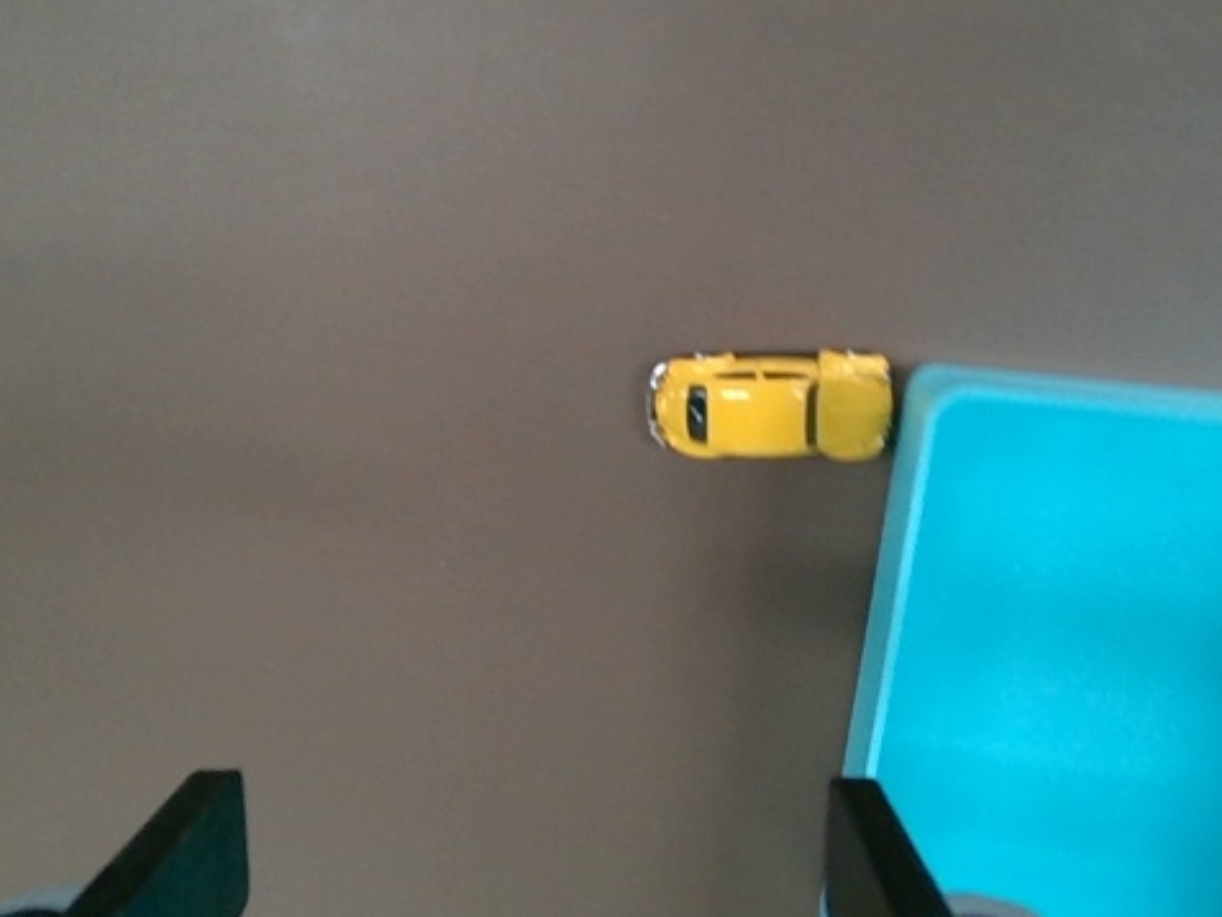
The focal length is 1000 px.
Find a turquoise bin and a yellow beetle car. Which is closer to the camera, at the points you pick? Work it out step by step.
Turquoise bin: pixel (1136, 718), depth ≈ 47.7 cm
Yellow beetle car: pixel (823, 403), depth ≈ 43.4 cm
Compare the depths: 43.4 < 47.7
Closer: yellow beetle car
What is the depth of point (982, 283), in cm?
44.1
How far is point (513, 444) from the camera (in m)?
0.485
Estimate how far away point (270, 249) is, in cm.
47.7
